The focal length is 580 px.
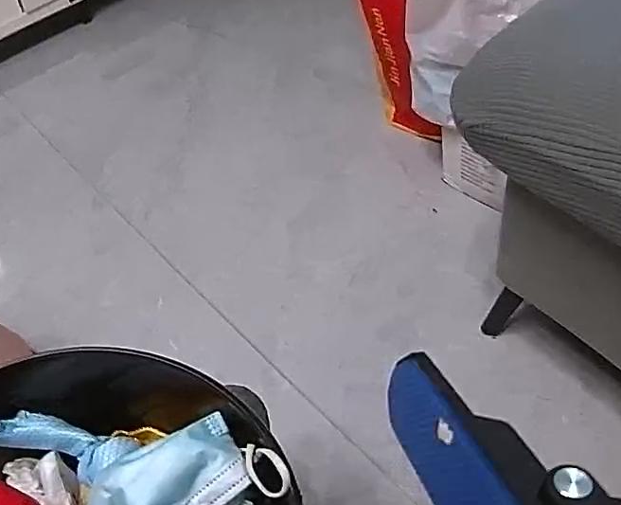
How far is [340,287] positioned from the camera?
0.857m

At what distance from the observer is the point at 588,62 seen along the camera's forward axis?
1.511ft

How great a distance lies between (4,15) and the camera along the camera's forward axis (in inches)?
63.92

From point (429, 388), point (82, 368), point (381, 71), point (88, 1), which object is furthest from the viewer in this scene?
point (88, 1)

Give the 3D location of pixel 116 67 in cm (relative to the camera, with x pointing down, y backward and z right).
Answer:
(-52.4, -152.5, -53.5)

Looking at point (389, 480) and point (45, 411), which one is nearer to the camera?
point (45, 411)

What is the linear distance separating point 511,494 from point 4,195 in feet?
4.188

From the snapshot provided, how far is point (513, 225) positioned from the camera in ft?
2.035

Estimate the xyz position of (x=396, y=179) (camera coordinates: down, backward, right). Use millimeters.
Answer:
(-124, -1020, 154)

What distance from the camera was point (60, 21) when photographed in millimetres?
1819

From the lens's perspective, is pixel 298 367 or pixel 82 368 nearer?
pixel 82 368

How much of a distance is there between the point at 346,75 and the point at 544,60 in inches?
34.38

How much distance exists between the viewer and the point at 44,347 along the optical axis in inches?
32.44

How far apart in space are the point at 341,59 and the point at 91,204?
0.703 metres

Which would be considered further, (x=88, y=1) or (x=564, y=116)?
(x=88, y=1)

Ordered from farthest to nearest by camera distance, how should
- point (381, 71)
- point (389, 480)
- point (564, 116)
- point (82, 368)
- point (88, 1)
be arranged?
point (88, 1) > point (381, 71) > point (389, 480) > point (564, 116) > point (82, 368)

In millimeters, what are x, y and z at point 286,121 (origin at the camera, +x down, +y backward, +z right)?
(-272, -1203, -46)

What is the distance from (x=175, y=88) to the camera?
1.377 m

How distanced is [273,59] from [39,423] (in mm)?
1279

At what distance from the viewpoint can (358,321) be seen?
0.808 m

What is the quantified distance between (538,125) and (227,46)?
1.224 m

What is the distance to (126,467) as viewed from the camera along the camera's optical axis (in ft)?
0.762

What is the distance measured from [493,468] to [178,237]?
933 millimetres
